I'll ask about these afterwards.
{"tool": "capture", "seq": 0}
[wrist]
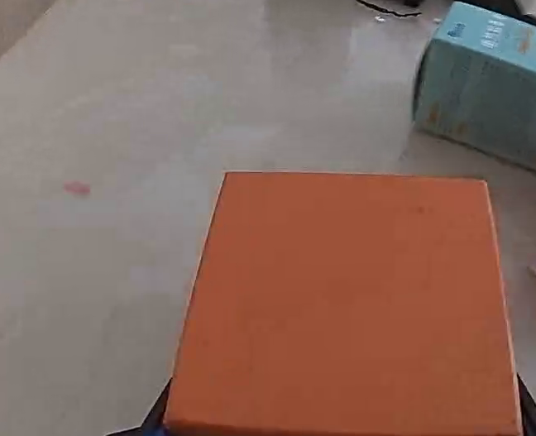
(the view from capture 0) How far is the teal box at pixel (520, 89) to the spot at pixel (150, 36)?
around 0.198 m
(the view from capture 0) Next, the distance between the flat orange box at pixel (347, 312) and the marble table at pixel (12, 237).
around 0.138 m
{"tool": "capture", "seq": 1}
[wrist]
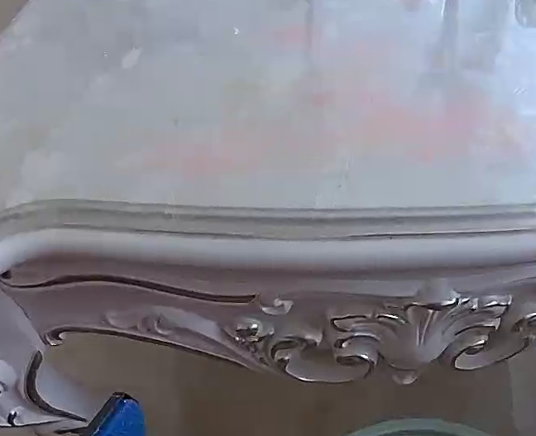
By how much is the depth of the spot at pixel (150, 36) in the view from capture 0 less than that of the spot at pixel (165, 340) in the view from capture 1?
0.094 m
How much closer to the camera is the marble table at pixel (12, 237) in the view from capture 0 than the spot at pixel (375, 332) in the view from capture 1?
0.155 m
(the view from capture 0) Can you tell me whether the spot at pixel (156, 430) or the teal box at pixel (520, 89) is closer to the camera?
the spot at pixel (156, 430)
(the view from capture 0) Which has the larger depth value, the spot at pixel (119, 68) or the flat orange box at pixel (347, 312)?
the spot at pixel (119, 68)
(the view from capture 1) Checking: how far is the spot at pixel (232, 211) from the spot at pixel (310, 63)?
around 0.140 m
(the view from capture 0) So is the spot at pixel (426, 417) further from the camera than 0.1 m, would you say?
nope
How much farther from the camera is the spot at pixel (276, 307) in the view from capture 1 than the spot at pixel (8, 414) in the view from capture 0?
0.183 m
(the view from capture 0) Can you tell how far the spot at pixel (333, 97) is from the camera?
around 0.228 m
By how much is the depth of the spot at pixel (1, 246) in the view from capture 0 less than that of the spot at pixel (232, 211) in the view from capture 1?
0.067 m
